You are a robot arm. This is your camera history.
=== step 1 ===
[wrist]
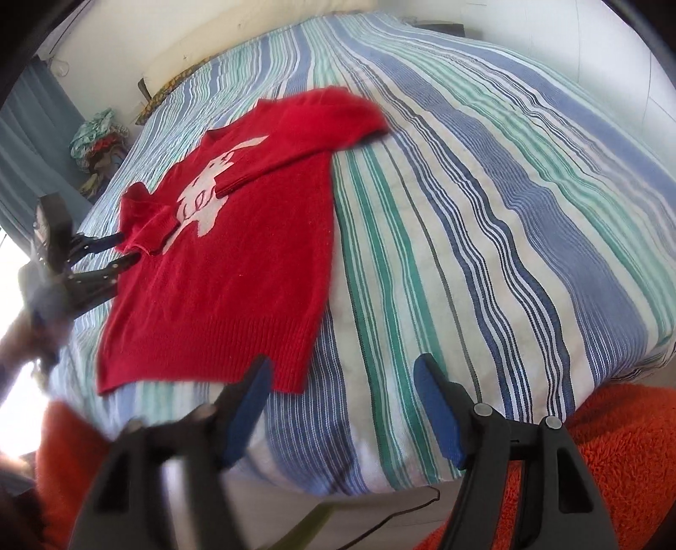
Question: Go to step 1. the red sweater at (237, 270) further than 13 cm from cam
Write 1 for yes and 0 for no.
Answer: 1

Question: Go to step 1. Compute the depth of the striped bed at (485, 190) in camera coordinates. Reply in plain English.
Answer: Close to 17.2 cm.

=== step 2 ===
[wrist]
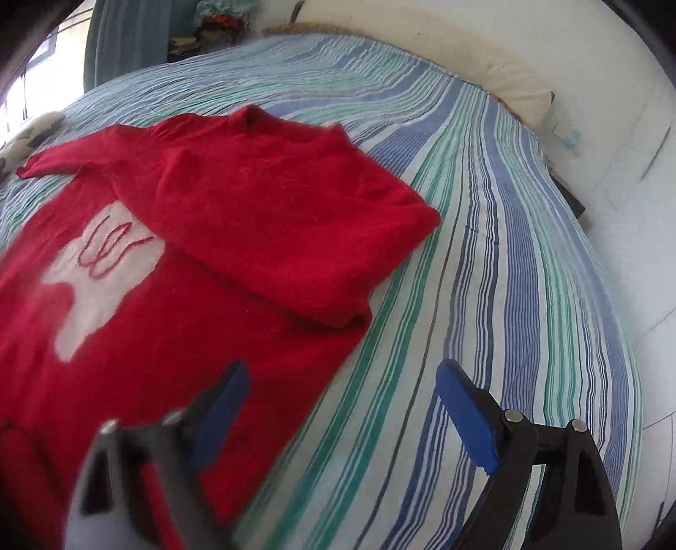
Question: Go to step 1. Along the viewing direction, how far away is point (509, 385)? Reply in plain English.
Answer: Looks like 10.9 cm.

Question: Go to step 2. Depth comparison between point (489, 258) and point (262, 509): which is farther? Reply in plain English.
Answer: The more distant is point (489, 258).

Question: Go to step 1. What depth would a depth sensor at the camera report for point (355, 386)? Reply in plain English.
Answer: I'd say 14.0 cm.

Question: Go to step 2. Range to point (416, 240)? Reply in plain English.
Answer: Close to 20.1 cm.

